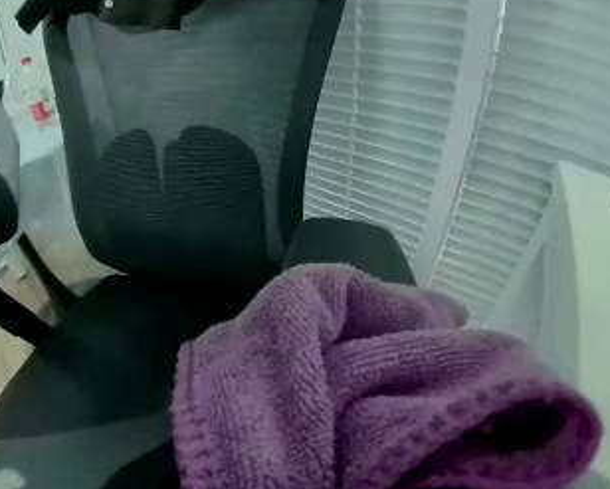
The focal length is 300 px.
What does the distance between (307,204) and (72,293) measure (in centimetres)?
110.1

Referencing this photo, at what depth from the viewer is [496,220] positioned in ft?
1.297

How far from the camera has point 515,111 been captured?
307mm

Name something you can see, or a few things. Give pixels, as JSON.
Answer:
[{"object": "purple cloth", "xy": [343, 424]}]

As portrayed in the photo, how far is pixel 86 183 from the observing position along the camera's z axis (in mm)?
452

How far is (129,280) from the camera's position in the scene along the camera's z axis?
0.570 metres

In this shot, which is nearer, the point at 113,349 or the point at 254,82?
the point at 254,82

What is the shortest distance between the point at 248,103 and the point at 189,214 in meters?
0.197

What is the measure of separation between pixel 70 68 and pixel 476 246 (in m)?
0.719

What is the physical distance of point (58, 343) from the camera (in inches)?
16.90

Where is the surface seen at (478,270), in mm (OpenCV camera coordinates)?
(284, 42, 449)

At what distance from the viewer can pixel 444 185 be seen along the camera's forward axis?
407 mm

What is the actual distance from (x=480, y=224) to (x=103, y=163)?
0.611m

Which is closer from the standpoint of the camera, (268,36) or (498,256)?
(268,36)

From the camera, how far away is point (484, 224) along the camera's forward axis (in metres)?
0.410

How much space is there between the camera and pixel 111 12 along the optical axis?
0.938 feet

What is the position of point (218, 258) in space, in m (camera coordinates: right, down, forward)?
(-0.144, 0.023, 0.487)

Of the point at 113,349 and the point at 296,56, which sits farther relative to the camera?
the point at 113,349
